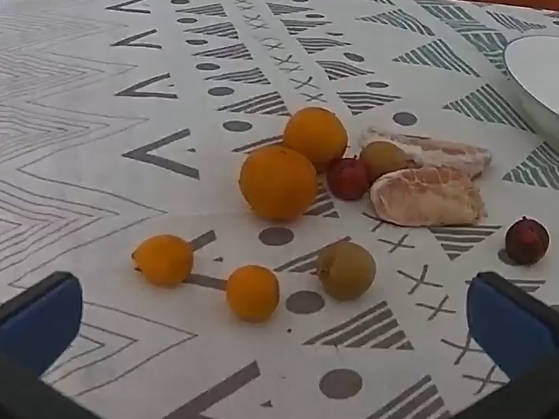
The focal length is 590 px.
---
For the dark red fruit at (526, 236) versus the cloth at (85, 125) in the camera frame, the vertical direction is down.
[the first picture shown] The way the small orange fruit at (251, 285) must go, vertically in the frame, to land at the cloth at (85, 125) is up.
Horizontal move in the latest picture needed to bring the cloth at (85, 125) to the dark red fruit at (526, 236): right.
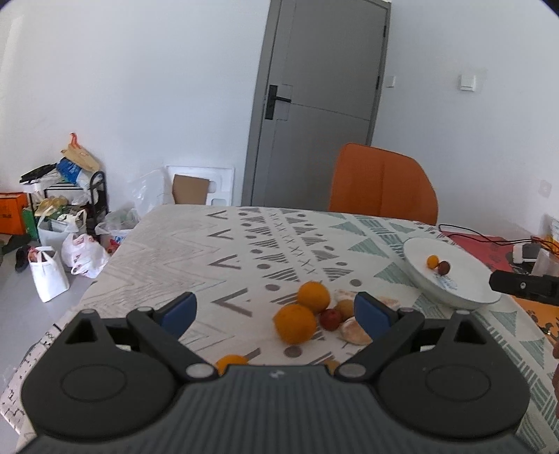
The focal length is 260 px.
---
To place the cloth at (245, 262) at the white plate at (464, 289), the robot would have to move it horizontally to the right in the image.
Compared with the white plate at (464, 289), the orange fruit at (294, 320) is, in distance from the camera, closer.
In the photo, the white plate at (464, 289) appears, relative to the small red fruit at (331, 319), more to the right.
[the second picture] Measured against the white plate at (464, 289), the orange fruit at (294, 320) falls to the left in the image.
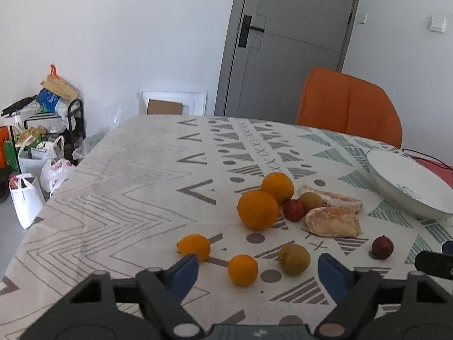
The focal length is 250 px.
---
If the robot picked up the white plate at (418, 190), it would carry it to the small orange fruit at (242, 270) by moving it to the left in the frame.
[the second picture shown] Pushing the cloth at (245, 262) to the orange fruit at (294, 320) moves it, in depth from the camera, closer
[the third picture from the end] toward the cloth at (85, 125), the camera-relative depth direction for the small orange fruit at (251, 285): farther
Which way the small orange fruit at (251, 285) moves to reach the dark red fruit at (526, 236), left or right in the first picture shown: right.
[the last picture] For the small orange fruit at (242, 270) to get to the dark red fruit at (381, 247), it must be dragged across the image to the right.
